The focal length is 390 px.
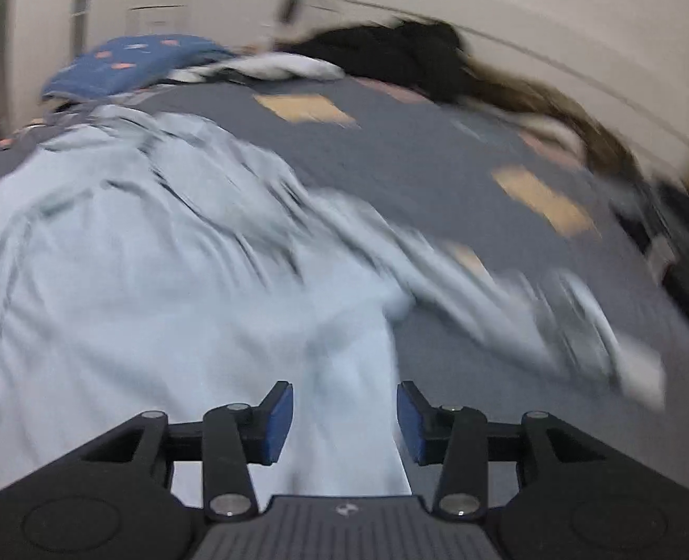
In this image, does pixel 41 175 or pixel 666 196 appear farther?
pixel 666 196

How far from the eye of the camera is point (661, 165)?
123.9 centimetres

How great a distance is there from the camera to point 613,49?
112.7cm

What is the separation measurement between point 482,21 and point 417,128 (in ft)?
3.185

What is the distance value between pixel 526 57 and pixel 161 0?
6.609ft

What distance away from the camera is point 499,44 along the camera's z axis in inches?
52.29

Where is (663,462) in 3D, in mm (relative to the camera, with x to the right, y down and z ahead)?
(293, 163, 238)

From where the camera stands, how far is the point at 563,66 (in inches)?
49.62

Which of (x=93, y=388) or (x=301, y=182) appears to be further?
(x=301, y=182)

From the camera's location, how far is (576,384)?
0.304m

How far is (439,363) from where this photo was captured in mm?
298

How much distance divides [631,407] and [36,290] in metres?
0.545

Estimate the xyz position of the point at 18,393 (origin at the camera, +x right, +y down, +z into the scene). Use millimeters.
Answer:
(-213, 71, 180)

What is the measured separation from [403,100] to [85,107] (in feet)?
2.784

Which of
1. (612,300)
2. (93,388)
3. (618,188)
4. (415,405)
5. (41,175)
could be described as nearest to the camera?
(415,405)

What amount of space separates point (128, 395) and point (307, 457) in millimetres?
114

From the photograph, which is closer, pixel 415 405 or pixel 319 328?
pixel 415 405

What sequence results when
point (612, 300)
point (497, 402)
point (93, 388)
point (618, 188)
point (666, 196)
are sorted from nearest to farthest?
point (93, 388) < point (497, 402) < point (612, 300) < point (666, 196) < point (618, 188)

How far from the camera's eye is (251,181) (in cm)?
43.7

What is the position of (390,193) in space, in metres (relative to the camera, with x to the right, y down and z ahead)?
(0.063, -0.118, 0.526)

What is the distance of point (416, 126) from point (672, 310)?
66.9 cm

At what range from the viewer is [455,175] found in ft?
2.161

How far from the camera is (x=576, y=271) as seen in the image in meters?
0.478
